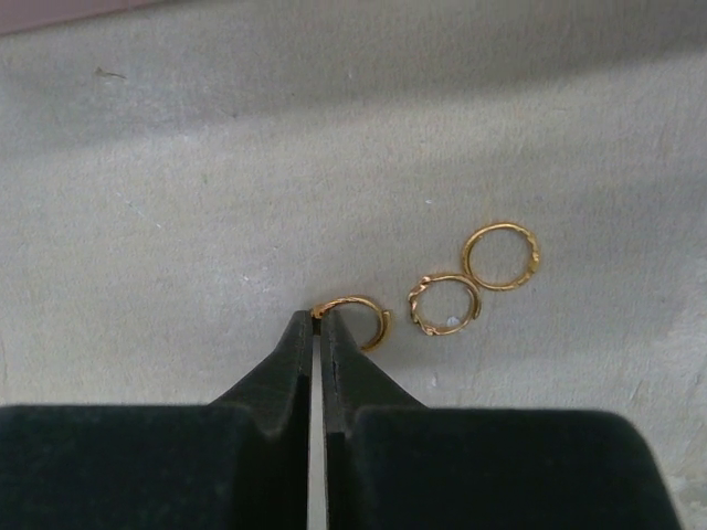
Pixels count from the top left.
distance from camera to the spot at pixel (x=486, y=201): 13.7 centimeters.
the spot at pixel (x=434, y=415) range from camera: 3.5 centimeters.
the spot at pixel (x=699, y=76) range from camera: 12.4 centimeters.
